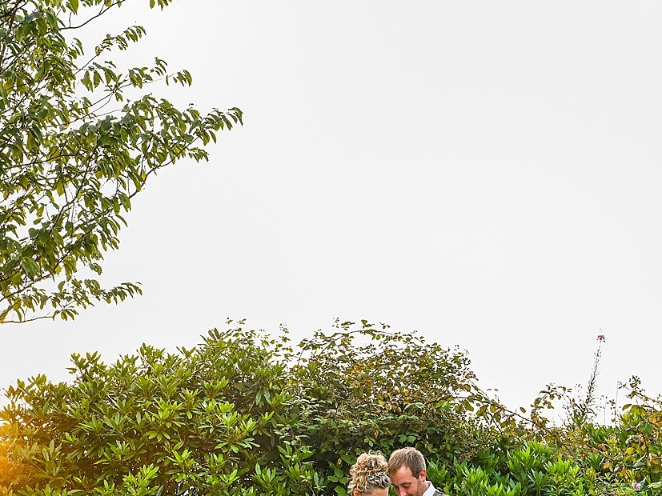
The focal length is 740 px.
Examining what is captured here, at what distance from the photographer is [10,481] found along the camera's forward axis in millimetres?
5586

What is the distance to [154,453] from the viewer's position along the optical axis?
5655 millimetres

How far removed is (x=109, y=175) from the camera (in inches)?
257

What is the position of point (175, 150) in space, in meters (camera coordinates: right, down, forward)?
(-1.41, -0.89, 6.93)

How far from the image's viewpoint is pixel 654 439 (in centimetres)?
544

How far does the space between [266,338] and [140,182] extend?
70.4 inches

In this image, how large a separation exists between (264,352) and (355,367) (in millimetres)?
875

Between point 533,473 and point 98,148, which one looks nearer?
point 533,473

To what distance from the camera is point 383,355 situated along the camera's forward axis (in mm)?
6231

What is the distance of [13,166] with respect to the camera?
658 cm

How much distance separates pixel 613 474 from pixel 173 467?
3.19 metres

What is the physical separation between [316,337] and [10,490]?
8.51 feet

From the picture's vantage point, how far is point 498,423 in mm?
5933

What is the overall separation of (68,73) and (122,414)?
9.92 feet

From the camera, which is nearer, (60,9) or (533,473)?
(533,473)

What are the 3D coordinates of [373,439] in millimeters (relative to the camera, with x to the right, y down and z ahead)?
(332, 1452, 5633)

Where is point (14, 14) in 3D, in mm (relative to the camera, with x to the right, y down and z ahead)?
(-2384, -1772, 5787)

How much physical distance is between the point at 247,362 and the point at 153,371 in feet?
2.60

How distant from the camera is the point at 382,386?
19.5 ft

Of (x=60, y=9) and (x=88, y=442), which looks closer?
(x=88, y=442)

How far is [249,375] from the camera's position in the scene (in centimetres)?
627
